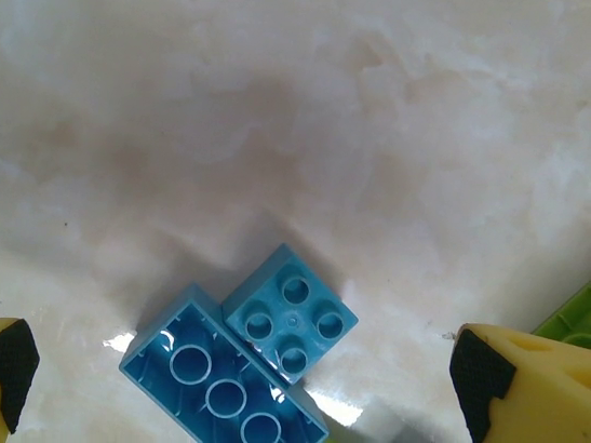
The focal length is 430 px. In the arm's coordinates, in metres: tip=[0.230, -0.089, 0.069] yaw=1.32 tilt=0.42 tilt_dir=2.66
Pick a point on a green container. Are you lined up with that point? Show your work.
Green container: at (567, 324)
Going straight down, the gripper lands at: (223, 275)
Gap right in the picture ~ 0.128 m
Gap up in the picture ~ -0.019 m
Picture right, in the arm's axes = (cos(yaw), sin(yaw)) = (cos(1.32), sin(1.32)) = (0.248, 0.969)
Picture up, in the arm's axes = (-sin(yaw), cos(yaw)) = (-0.969, 0.248)
Move = gap right * picture right + gap up * picture up = 0.128 * (0.248, 0.969) + (-0.019) * (-0.969, 0.248) = (0.050, 0.119) m
Target = tip + move = (0.230, -0.089) + (0.050, 0.119) = (0.280, 0.030) m
Length of the move = sqrt(0.050**2 + 0.119**2) = 0.129 m
Lined up (within 0.02 m)? 0.129 >= 0.02, so no
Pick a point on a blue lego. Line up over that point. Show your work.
Blue lego: at (284, 312)
Going straight down, the gripper lands at: (223, 275)
Gap right in the picture ~ 0.018 m
Gap up in the picture ~ -0.008 m
Picture right, in the arm's axes = (cos(yaw), sin(yaw)) = (cos(1.32), sin(1.32)) = (0.248, 0.969)
Picture up, in the arm's axes = (-sin(yaw), cos(yaw)) = (-0.969, 0.248)
Move = gap right * picture right + gap up * picture up = 0.018 * (0.248, 0.969) + (-0.008) * (-0.969, 0.248) = (0.012, 0.015) m
Target = tip + move = (0.230, -0.089) + (0.012, 0.015) = (0.242, -0.074) m
Length of the move = sqrt(0.012**2 + 0.015**2) = 0.019 m
Lined up before moving (within 0.02 m)? 0.019 < 0.02, so yes
